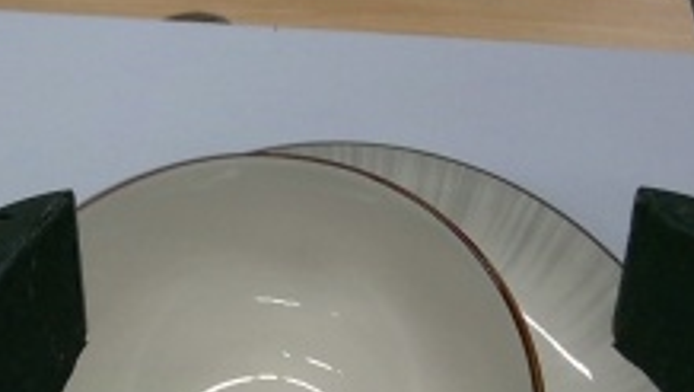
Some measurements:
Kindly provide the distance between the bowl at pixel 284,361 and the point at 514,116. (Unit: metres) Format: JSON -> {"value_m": 0.145}
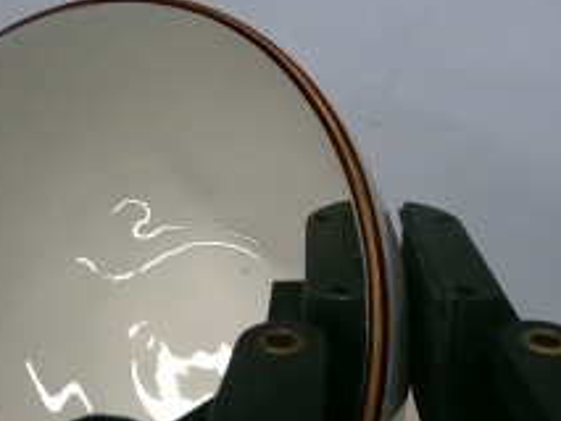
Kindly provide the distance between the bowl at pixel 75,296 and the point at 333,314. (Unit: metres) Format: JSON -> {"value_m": 0.090}
